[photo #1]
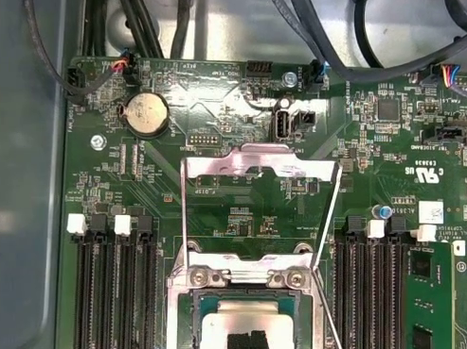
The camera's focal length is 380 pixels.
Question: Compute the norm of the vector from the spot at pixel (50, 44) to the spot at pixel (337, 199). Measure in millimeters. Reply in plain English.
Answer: Straight-line distance, the spot at pixel (50, 44) to the spot at pixel (337, 199): 154 millimeters.

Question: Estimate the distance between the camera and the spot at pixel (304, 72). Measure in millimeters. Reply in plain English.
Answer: The estimated depth of the spot at pixel (304, 72) from the camera is 197 millimeters.

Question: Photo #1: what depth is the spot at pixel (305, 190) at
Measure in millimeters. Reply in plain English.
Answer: The range from the camera to the spot at pixel (305, 190) is 189 millimeters.

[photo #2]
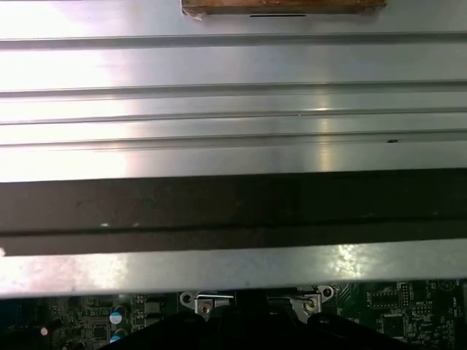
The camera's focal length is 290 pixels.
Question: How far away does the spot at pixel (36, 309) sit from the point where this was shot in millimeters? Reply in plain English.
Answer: Along the camera's viewing axis, the spot at pixel (36, 309) is 188 millimeters out.

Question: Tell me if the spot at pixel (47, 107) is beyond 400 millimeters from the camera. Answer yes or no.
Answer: No.

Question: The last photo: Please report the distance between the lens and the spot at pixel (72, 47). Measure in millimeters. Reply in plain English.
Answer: From the lens, the spot at pixel (72, 47) is about 220 millimeters away.

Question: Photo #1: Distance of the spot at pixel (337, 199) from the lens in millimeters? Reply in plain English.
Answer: The range from the camera to the spot at pixel (337, 199) is 189 millimeters.

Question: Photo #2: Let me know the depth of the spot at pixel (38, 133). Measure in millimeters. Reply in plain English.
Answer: The depth of the spot at pixel (38, 133) is 222 millimeters.

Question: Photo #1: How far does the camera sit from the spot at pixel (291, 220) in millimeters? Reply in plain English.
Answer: The distance between the lens and the spot at pixel (291, 220) is 186 millimeters.

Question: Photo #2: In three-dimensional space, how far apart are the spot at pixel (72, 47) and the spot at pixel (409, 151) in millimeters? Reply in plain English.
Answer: A straight line from the spot at pixel (72, 47) to the spot at pixel (409, 151) would be 277 millimeters long.

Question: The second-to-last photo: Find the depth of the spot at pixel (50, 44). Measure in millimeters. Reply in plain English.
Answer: The scene depth at the spot at pixel (50, 44) is 172 millimeters.

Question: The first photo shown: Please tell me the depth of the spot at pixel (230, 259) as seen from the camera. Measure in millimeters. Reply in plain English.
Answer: Measured from the camera, the spot at pixel (230, 259) is 172 millimeters away.

